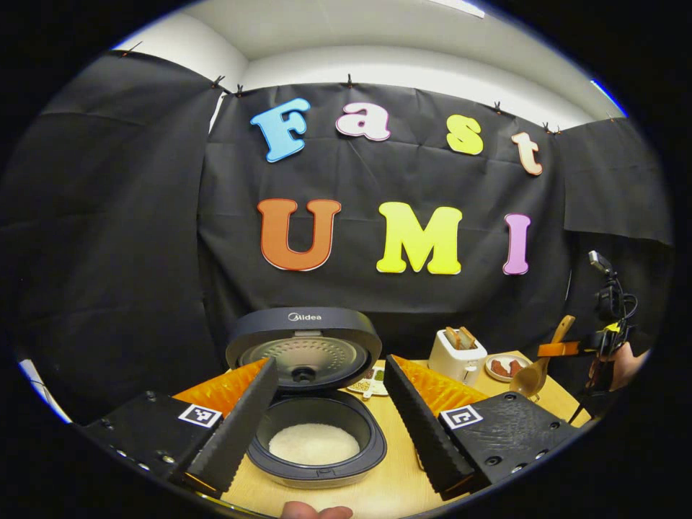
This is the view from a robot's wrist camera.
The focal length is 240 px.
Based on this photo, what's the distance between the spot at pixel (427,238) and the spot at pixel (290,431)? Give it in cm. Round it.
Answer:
79 centimeters
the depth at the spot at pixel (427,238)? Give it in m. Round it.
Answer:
0.81 meters
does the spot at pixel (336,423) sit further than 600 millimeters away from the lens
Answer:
no
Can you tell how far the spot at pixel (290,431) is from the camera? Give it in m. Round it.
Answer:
0.33 meters
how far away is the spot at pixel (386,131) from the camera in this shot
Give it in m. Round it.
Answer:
0.75 meters
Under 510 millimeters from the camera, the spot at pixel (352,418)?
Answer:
yes
